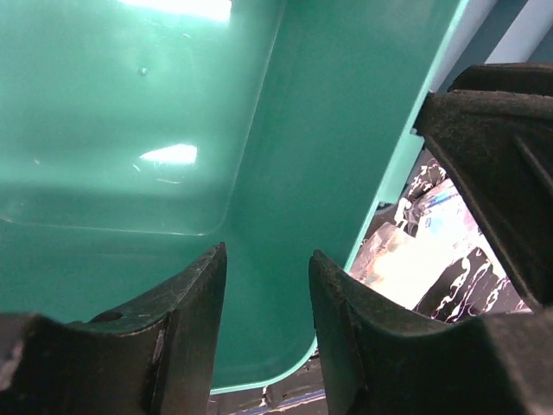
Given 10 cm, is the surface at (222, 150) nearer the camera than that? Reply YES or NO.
NO

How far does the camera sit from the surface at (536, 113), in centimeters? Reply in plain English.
The estimated depth of the surface at (536, 113) from the camera is 9.5 cm.

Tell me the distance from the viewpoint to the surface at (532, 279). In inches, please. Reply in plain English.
In this image, the depth of the surface at (532, 279) is roughly 4.2 in.

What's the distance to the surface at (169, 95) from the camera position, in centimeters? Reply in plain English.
From the lens, the surface at (169, 95) is about 19.4 cm away.

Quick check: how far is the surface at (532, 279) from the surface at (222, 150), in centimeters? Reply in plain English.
The 3D distance between the surface at (532, 279) and the surface at (222, 150) comes to 17.3 cm.

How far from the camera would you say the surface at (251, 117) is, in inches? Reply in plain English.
Measured from the camera, the surface at (251, 117) is 8.6 in away.

